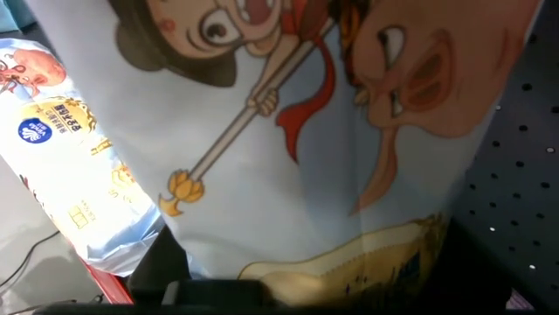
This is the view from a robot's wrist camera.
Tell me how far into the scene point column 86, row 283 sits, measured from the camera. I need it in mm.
Maybe 979 mm.
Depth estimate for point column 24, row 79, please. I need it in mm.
I'd say 246 mm.
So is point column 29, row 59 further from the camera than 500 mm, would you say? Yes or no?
no
